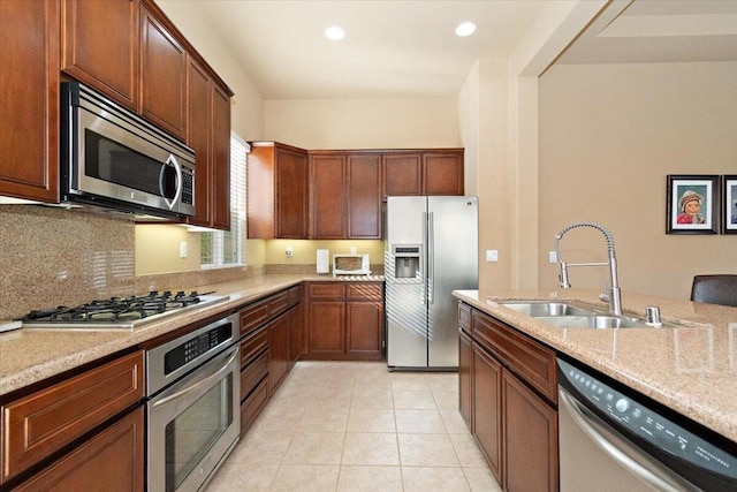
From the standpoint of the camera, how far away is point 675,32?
3143 millimetres

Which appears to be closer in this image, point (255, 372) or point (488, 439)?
point (488, 439)

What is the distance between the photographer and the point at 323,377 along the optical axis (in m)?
3.46

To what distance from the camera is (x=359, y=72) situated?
3895 mm

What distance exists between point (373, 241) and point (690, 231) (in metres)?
3.32

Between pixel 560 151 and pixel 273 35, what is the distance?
9.80ft

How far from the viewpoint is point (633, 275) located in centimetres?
369

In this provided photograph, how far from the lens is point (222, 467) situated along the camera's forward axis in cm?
203

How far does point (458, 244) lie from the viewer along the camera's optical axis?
3.61 meters

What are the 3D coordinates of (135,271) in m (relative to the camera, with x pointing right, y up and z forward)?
(-1.37, -0.15, 2.12)

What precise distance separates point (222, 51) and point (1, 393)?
3322 millimetres

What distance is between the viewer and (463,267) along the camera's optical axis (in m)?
3.61

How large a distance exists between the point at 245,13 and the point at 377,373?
3381mm

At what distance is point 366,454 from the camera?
215cm

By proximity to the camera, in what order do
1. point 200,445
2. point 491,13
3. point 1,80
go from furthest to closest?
point 491,13 > point 200,445 > point 1,80

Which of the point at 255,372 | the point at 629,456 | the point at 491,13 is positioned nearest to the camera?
the point at 629,456

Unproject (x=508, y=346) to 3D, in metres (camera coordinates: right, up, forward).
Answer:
(0.61, -0.44, 1.58)

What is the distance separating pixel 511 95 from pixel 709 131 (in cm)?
207

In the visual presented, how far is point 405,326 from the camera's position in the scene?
3.67 metres

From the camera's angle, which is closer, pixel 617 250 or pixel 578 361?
pixel 578 361

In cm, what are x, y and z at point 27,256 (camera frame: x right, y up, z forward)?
(-134, -4, 141)

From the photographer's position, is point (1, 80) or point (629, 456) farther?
point (1, 80)

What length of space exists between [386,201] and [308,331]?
167 centimetres
